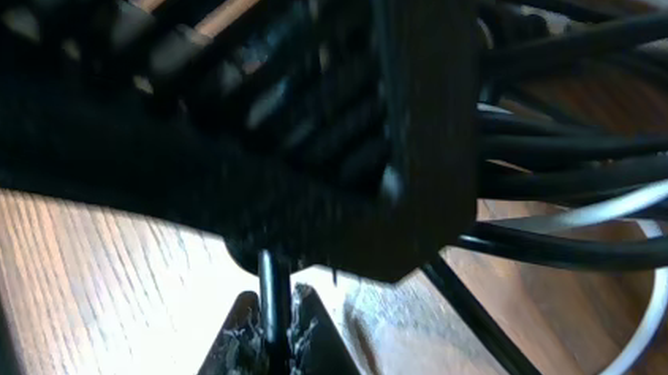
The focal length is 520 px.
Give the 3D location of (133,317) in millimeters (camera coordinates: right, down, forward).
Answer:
(-83, 54, 208)

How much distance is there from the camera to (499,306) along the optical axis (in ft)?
0.540

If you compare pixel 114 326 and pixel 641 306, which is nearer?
pixel 641 306

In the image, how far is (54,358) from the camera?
0.218 m

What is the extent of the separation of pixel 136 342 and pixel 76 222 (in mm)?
63

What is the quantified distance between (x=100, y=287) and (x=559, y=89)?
0.192 metres

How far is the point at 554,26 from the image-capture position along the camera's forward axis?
16.7 cm

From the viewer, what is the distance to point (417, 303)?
172 millimetres

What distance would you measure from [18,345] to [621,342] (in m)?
0.238

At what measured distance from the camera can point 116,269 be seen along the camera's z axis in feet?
0.700

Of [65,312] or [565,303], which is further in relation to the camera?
[65,312]

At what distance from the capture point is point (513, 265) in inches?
6.49

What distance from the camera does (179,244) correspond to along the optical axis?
0.672 ft

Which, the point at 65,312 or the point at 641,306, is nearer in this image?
the point at 641,306

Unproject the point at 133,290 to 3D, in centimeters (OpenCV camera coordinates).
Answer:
(-8.4, 4.3, 20.9)

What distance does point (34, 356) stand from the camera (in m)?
0.223

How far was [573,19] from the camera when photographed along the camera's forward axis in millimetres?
165

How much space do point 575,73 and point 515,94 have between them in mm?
18

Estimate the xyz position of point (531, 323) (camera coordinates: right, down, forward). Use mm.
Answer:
(56, 39, 161)

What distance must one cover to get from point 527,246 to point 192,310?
0.135 metres

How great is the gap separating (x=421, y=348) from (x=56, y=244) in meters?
0.168
